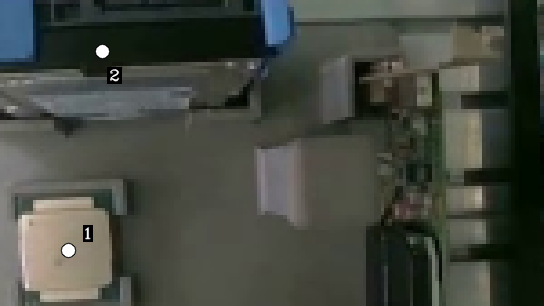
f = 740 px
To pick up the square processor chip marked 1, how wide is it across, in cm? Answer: 4.4 cm
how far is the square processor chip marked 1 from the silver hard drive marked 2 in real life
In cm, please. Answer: 15.5 cm
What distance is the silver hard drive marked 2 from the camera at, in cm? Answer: 22.0 cm
